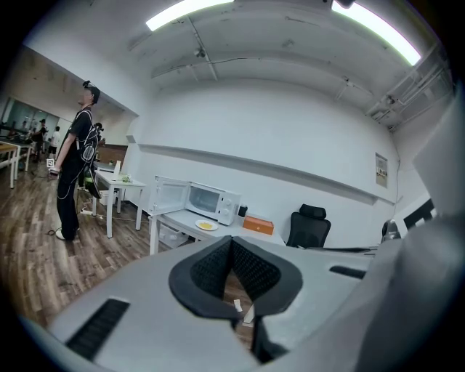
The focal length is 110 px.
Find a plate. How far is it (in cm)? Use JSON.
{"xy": [202, 224], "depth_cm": 71.4}
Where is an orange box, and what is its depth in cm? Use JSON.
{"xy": [254, 224], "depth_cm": 85.7}
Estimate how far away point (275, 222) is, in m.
1.475
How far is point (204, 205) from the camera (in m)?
1.076
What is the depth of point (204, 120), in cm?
170.5
